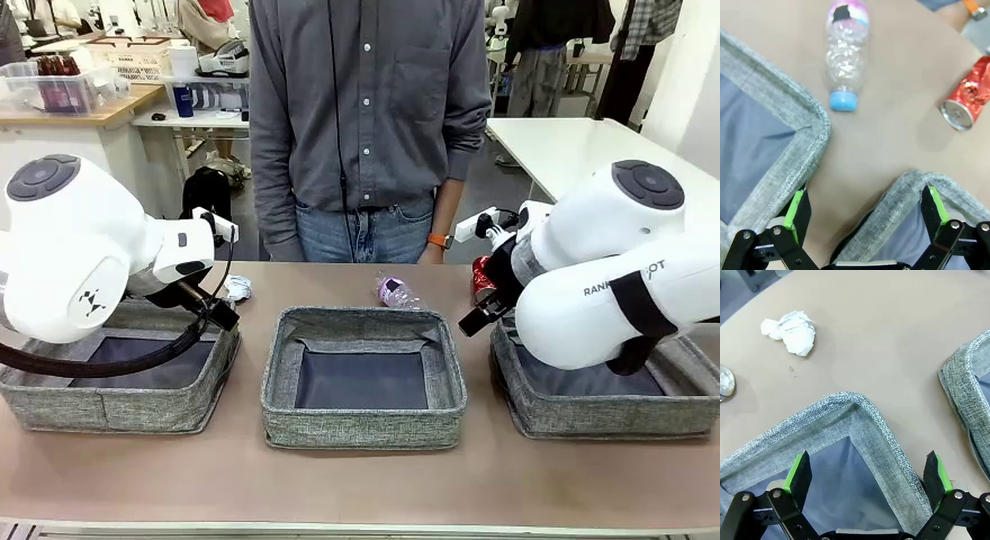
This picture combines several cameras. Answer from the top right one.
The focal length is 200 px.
Operator: Depth reading at the surface at 953,87? Answer in a sentence.
Robot: The surface at 953,87 lies at roughly 282 mm from the camera.
Operator: Estimate how far from the lens the red can at 973,93 is. Answer in a sentence.
Robot: From the viewpoint of this photo, the red can at 973,93 is 235 mm away.
Operator: Length of the straight line joining the pink label at 853,11 and the red can at 973,93? Answer in a sentence.
Robot: The pink label at 853,11 and the red can at 973,93 sit about 181 mm from each other.
Operator: The pink label at 853,11 — depth? Answer in a sentence.
Robot: The pink label at 853,11 is at a depth of 216 mm.
Operator: What's the distance from my viewpoint to the surface at 883,239? Answer in a sentence.
Robot: From the look of it, the surface at 883,239 is 170 mm from the camera.
Operator: Can you tell me which is farther away, the surface at 812,194 or the surface at 877,29? Answer in a sentence.
Robot: Out of the surface at 812,194 and the surface at 877,29, the one further from the camera is the surface at 877,29.
Operator: What's the camera's distance to the surface at 982,174? Answer in a sentence.
Robot: Along the camera's viewing axis, the surface at 982,174 is 269 mm out.
Operator: Depth to the surface at 797,33, please. Answer in a sentence.
Robot: Looking through the camera, the surface at 797,33 is about 265 mm away.
